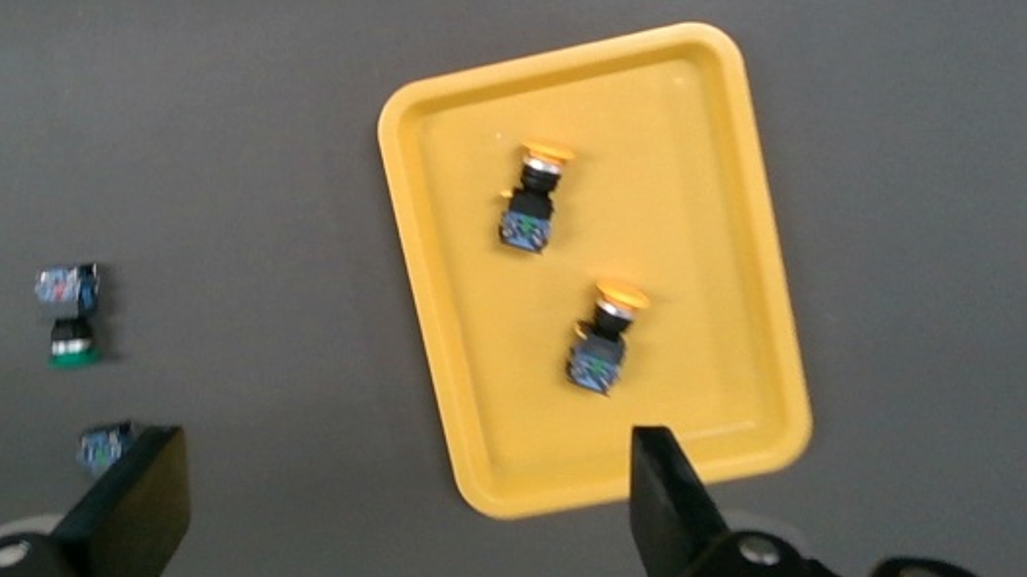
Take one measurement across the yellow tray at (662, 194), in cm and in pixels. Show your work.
Real span ≈ 27.0 cm
Edges: (418, 313), (776, 235)
Apparent span = √((776 − 418)² + (313 − 235)²) = 366 px
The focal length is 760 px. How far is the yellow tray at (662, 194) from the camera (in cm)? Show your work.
Depth = focal length × real span / apparent span = 760 × 27.0 / 366 = 56.1 cm
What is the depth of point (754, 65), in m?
0.563
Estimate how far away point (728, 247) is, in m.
0.572
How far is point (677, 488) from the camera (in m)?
0.124
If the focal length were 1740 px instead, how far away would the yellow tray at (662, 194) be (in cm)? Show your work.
Depth = focal length × real span / apparent span = 1740 × 27.0 / 366 = 128.4 cm
